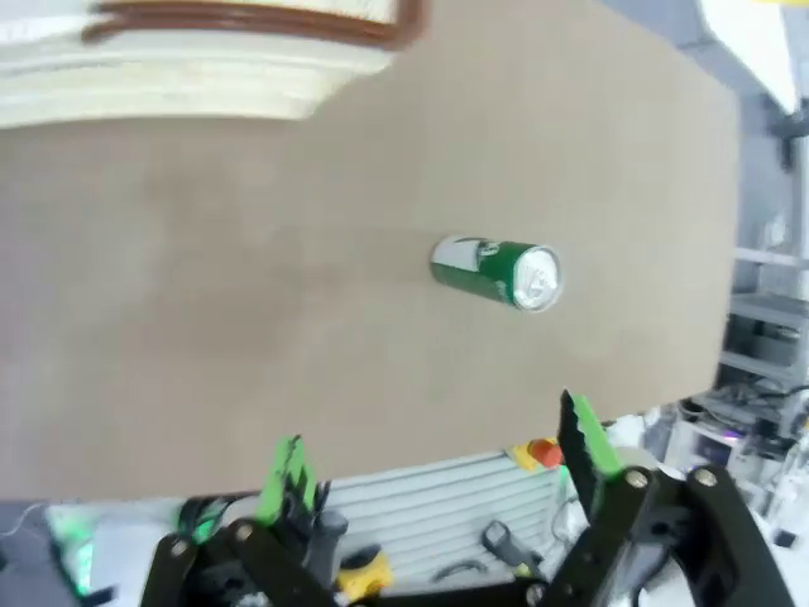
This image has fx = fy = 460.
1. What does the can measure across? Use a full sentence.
The real-world width of the can is close to 0.046 m.
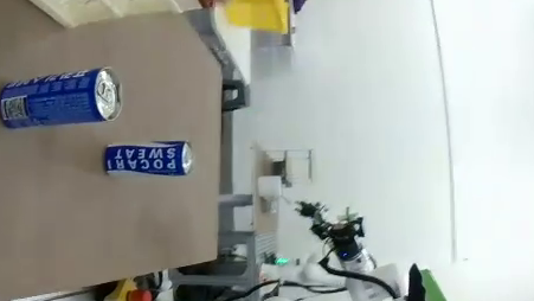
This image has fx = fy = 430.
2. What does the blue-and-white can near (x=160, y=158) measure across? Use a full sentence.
The real-world width of the blue-and-white can near (x=160, y=158) is close to 0.044 m.
